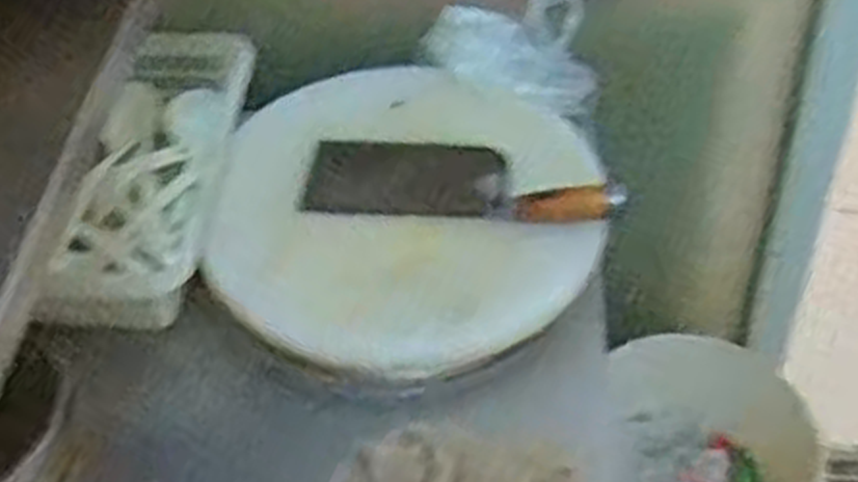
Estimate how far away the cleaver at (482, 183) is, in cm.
102.4
